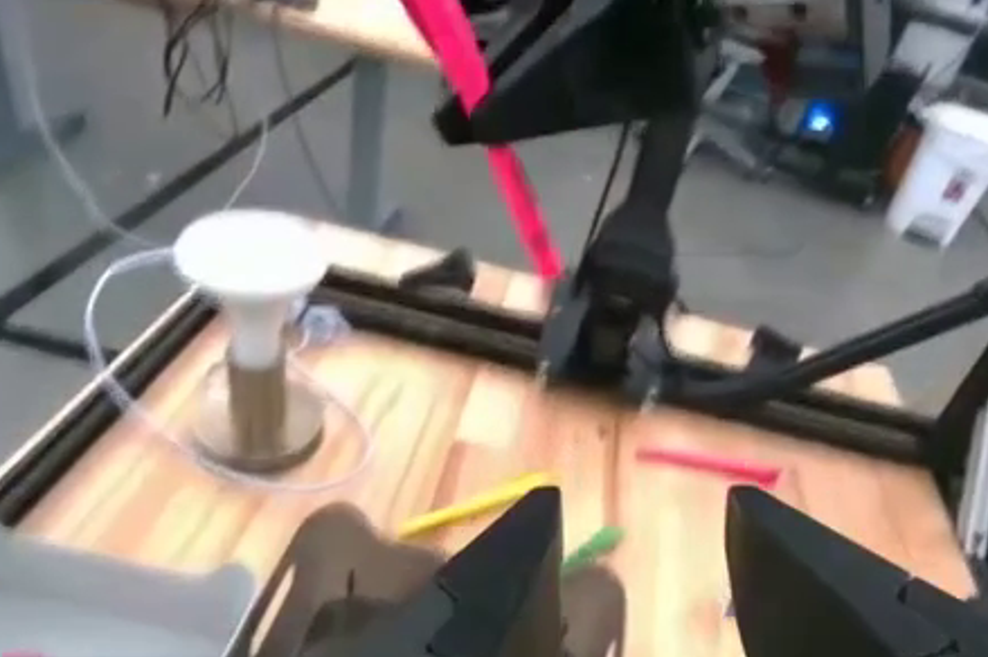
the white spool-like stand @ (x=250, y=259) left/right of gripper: left
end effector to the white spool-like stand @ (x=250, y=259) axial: 0.374 m
